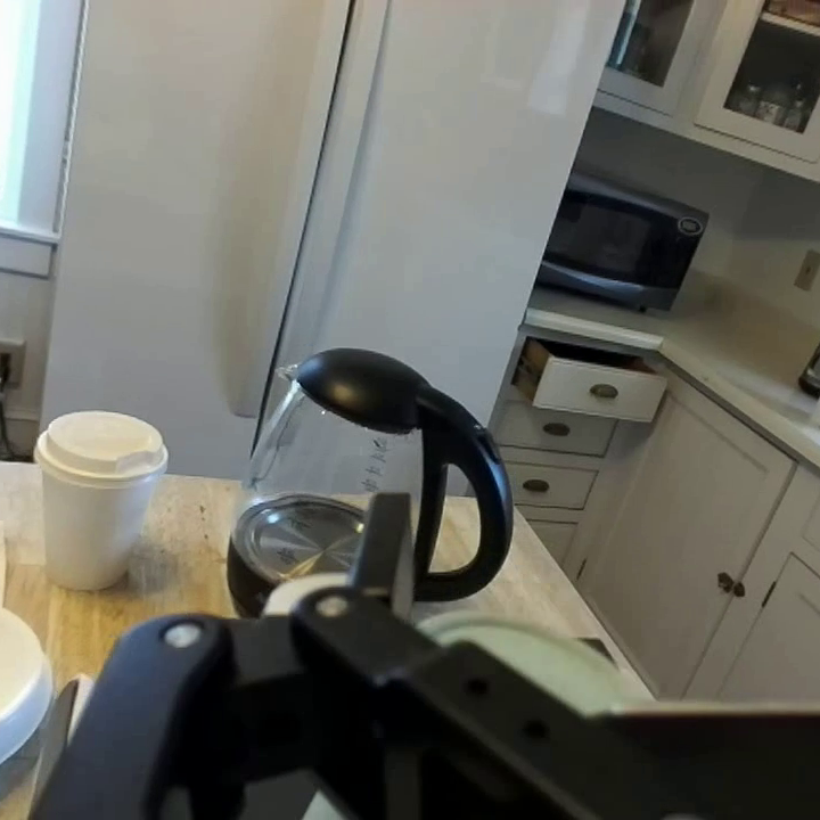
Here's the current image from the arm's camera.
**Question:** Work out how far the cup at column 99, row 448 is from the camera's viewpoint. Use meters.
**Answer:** Approximately 0.61 meters.

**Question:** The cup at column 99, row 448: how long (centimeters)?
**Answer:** Approximately 14 centimeters.

